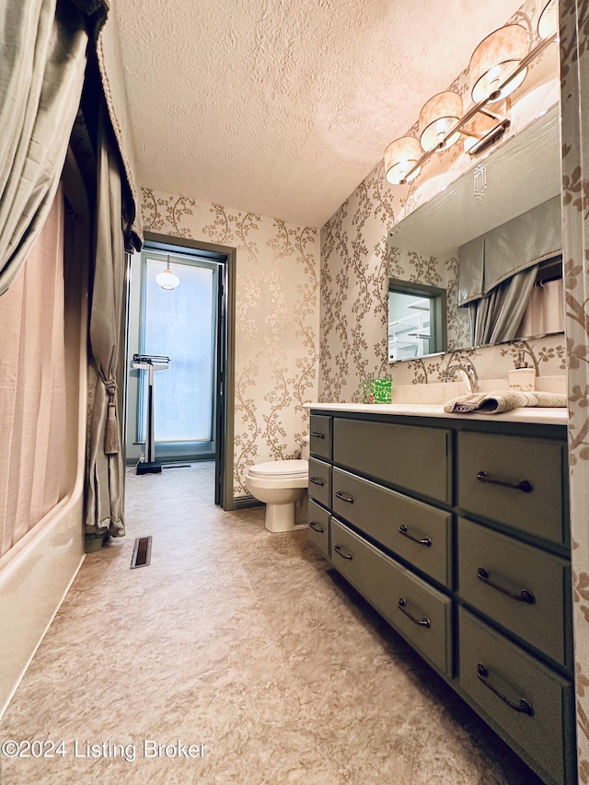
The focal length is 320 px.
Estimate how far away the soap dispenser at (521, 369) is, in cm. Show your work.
Edge pixels: (521, 346), (518, 391)
Real span ≈ 16.8 cm
Span in pixels = √((521 − 518)² + (391 − 346)²) = 45 px
Distance = focal length × real span ÷ span in pixels = 320 × 16.8 ÷ 45 = 119.5 cm
